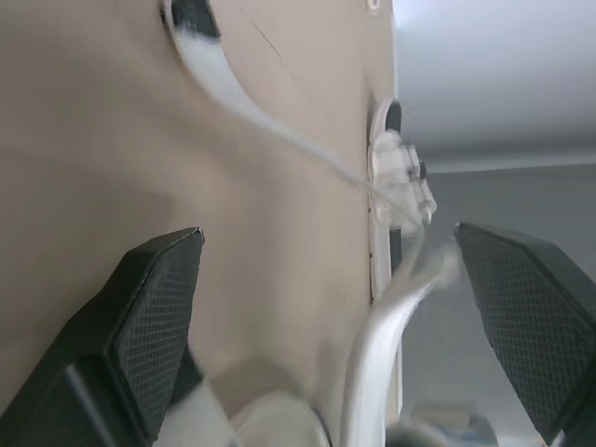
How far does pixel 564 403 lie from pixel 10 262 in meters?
0.103

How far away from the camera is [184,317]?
0.280 feet

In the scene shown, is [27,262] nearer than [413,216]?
Yes

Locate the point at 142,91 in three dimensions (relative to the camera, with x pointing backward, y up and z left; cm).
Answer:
(-10.0, 3.5, 4.3)

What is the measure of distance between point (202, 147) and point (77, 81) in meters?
0.043

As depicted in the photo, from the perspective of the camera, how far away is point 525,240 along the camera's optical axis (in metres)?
0.077

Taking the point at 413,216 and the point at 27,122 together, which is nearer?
the point at 27,122

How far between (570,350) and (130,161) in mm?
103

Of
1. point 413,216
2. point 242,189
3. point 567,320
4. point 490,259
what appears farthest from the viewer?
point 413,216

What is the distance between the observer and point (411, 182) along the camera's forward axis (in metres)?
0.398

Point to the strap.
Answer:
[387, 335]

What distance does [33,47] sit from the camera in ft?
0.247

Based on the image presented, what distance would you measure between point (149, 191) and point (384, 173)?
1.083ft

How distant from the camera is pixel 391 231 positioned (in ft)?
1.325

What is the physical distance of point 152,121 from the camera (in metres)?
0.102

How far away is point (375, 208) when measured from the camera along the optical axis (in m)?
0.405

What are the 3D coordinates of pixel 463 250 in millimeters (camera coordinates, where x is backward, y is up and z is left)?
(-99, -8, -44)

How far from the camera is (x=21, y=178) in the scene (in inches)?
2.80
